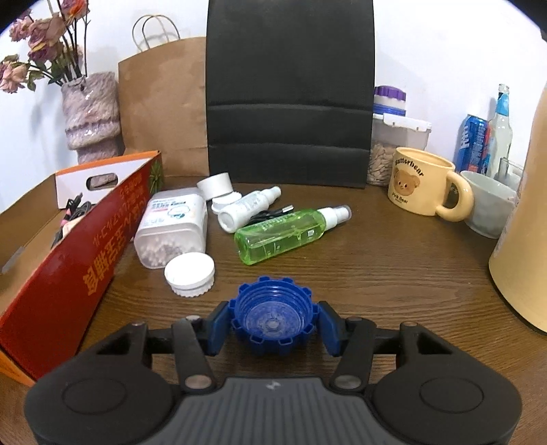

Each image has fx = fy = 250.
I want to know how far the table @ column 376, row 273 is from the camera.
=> 21.9 centimetres
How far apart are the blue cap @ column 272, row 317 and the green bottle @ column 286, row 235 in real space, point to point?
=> 10.2 centimetres
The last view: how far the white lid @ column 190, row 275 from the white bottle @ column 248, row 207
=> 11.3 centimetres
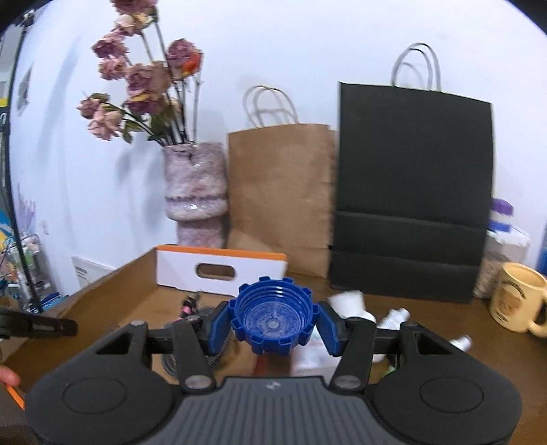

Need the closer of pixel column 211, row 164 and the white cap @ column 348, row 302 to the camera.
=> the white cap @ column 348, row 302
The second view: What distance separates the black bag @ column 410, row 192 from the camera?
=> 33.4 centimetres
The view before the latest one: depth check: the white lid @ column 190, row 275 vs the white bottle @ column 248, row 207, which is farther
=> the white bottle
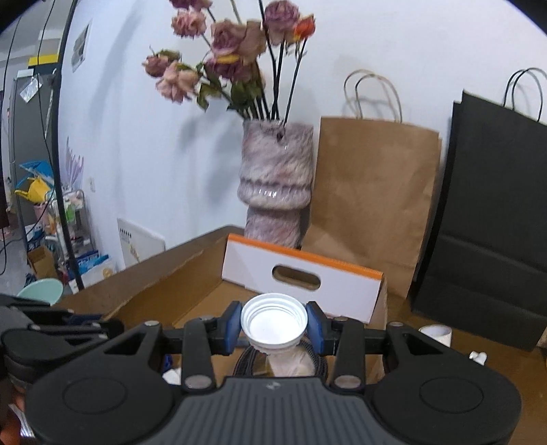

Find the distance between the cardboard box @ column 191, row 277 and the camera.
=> 31.4 centimetres
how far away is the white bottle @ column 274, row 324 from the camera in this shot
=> 12.0 centimetres
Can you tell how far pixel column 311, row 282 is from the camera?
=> 34.9 centimetres
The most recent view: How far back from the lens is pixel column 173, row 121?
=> 66.7 centimetres
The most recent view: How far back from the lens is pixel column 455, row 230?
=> 28.1 centimetres
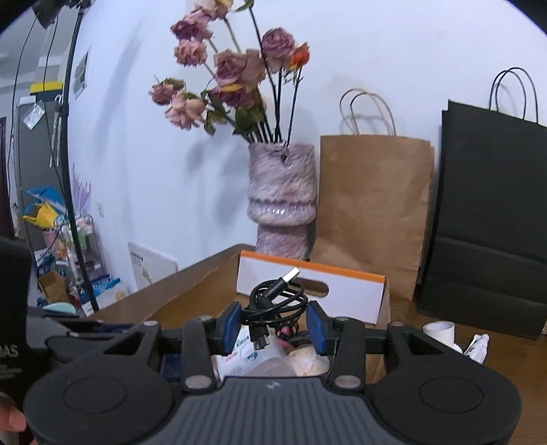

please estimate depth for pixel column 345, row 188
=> 43.7 centimetres
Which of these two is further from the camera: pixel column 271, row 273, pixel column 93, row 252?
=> pixel column 93, row 252
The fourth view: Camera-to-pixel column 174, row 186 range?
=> 80.2 centimetres
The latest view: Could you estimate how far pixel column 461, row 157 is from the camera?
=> 27.1 centimetres
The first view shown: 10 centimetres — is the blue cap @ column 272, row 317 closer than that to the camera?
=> no
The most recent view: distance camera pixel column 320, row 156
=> 49.1 centimetres
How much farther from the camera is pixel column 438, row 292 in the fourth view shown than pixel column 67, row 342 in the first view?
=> 20.7 centimetres
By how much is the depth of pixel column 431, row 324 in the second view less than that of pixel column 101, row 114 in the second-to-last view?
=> 63.4 centimetres
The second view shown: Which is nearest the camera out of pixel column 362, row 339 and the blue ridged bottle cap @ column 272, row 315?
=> pixel column 362, row 339
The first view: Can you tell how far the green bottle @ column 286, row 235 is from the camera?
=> 22.7 centimetres
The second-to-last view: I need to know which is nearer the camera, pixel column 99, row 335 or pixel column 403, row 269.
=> pixel column 99, row 335
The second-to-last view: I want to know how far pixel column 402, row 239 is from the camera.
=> 36.3 centimetres
